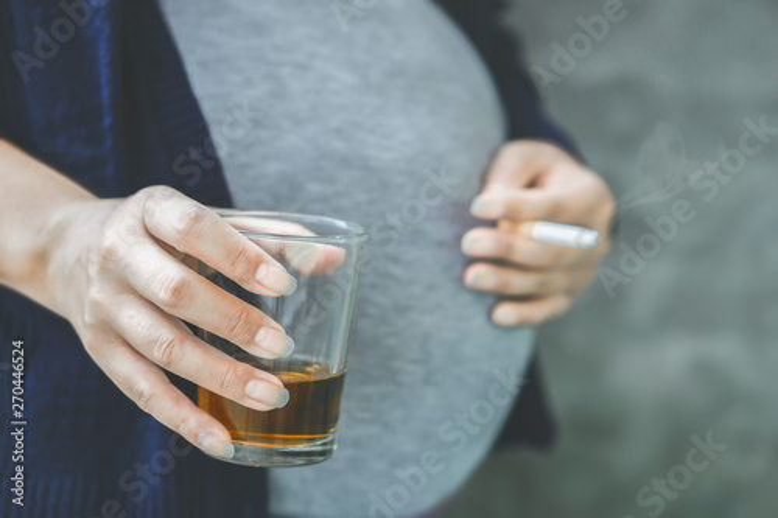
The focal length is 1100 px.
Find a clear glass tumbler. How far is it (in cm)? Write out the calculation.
Pixel: (305, 325)
Edges: (277, 465), (308, 217)
Size in the image = √((308 − 277)² + (465 − 217)²) = 250 px
Real size ≈ 9.8 cm
Distance = focal length × real size / size in the image = 1100 × 9.8 / 250 = 43.1 cm
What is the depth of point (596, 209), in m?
0.595
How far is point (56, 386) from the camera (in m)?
0.478
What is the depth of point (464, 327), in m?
0.555
